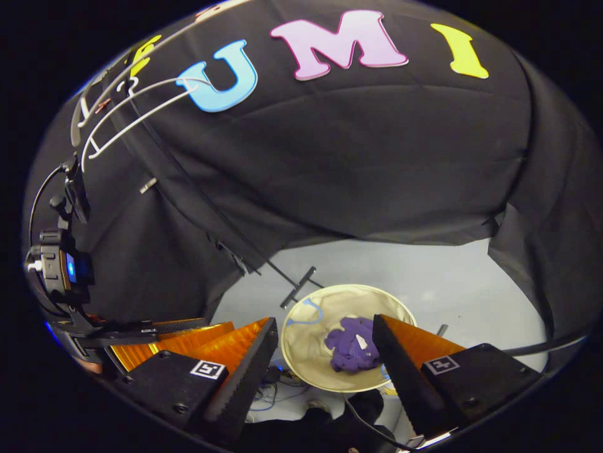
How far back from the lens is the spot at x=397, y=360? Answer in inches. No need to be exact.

Around 3 inches.

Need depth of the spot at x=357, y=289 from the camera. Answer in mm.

Around 515 millimetres.

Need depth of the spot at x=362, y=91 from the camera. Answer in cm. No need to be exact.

Around 43 centimetres.

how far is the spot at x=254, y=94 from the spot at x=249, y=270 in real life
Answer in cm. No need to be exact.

Around 114 centimetres.

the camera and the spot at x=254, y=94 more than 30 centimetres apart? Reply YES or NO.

YES.

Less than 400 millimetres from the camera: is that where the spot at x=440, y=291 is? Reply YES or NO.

NO.

